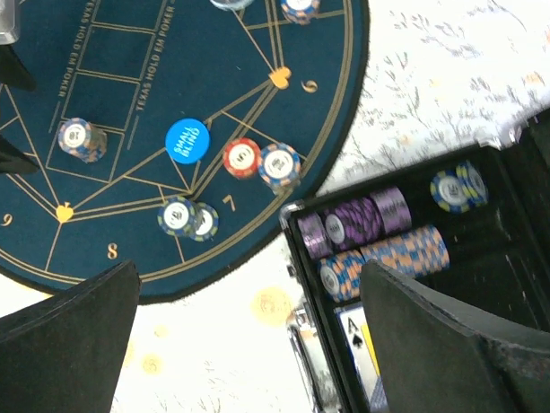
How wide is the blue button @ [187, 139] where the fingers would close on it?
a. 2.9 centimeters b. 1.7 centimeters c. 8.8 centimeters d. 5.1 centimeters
d
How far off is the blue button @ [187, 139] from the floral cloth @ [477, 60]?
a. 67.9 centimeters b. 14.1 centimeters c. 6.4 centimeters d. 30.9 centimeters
d
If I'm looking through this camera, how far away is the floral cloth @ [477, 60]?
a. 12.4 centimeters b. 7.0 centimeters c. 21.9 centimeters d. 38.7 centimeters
d
